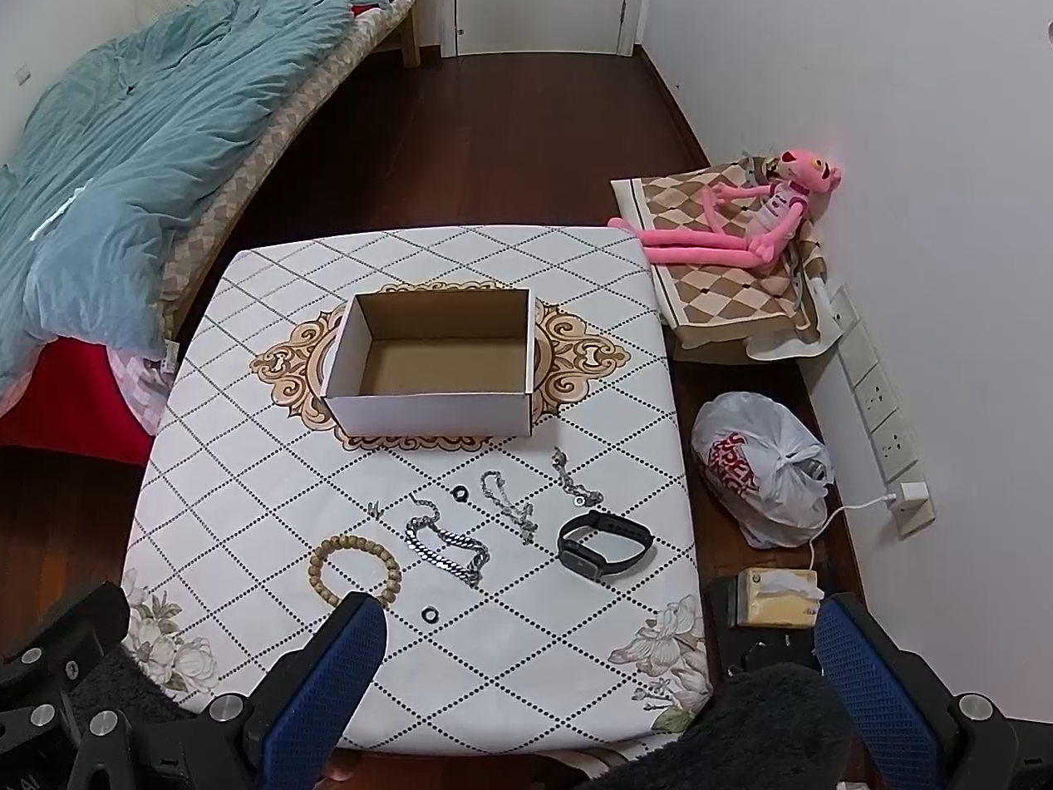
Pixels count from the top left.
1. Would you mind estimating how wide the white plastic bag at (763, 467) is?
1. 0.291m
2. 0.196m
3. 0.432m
2
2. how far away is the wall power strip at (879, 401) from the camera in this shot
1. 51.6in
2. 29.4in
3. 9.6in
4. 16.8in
2
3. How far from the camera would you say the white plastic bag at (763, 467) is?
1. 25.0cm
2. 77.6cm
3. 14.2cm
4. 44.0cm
2
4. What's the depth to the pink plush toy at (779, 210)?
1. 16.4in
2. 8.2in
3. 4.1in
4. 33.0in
4
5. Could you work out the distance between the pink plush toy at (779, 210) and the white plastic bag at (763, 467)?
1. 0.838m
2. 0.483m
2
